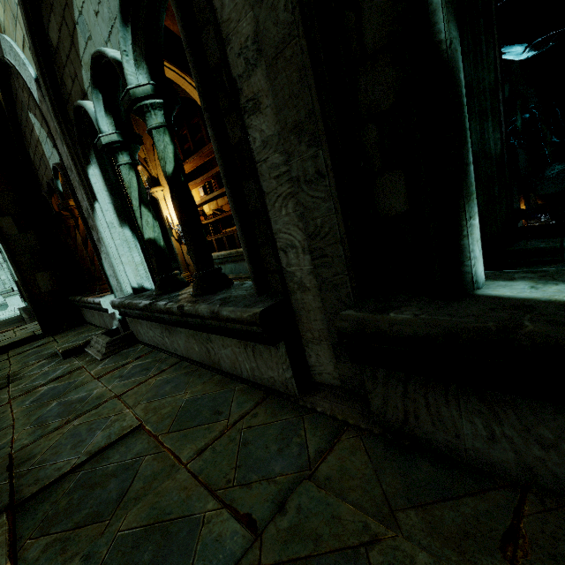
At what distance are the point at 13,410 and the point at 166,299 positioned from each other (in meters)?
2.22

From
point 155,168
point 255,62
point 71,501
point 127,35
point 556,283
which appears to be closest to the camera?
point 556,283

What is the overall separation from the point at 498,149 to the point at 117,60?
420 centimetres

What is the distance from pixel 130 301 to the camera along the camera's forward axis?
3625 millimetres

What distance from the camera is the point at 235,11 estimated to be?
1444 millimetres

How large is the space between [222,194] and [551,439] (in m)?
7.86

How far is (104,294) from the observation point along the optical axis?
17.7 feet

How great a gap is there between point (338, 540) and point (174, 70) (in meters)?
6.86

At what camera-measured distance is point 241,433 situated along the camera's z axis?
1898 millimetres

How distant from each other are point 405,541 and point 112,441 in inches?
82.6

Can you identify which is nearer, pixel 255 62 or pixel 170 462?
pixel 255 62

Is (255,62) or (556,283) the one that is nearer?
(556,283)

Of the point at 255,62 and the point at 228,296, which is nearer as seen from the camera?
the point at 255,62

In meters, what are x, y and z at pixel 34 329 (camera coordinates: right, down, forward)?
(-7.18, 1.37, 8.20)

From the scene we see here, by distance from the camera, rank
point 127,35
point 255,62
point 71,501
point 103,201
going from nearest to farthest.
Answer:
point 255,62 < point 71,501 < point 127,35 < point 103,201

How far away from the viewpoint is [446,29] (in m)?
1.02

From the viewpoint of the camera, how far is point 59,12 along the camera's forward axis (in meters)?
3.07

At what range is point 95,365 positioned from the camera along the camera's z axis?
3.90 m

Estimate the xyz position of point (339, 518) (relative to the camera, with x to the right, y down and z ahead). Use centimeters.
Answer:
(23, 97, 116)

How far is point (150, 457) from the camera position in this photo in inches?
75.9

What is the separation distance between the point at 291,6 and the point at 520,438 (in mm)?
1994

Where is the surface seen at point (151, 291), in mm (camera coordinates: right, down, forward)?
(-1856, 131, 4000)

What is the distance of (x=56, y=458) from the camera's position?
213 centimetres
